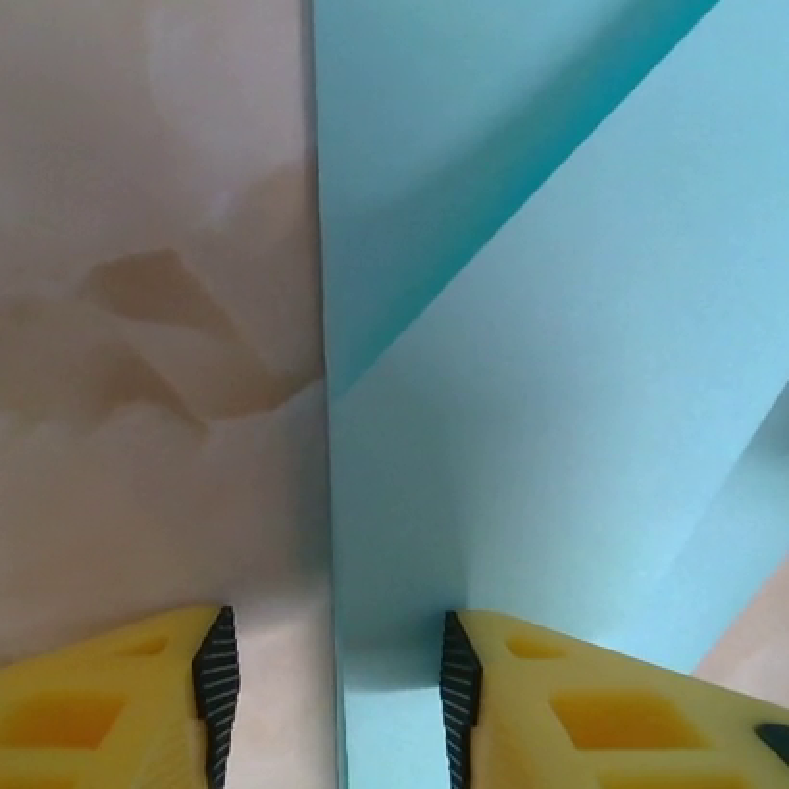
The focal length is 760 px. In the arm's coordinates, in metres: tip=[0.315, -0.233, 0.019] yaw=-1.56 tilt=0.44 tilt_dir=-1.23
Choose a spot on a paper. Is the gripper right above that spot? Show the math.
Paper: at (599, 381)
Spot straight below the gripper: (327, 626)
Error right in the picture: about 0.039 m
Error up in the picture: about 0.029 m
Picture right, in the arm's axes = (cos(yaw), sin(yaw)) = (cos(-1.56), sin(-1.56)) = (0.011, -1.000)
Picture up, in the arm's axes = (-sin(yaw), cos(yaw)) = (1.000, 0.011)
Move = error right * picture right + error up * picture up = 0.039 * (0.011, -1.000) + 0.029 * (1.000, 0.011) = (0.029, -0.039) m
Goal = tip + move = (0.315, -0.233) + (0.029, -0.039) = (0.344, -0.272) m
Length of the move = sqrt(0.029^2 + (-0.039)^2) = 0.049 m
Lined up (within 0.02 m)? 0.049 >= 0.02, so no
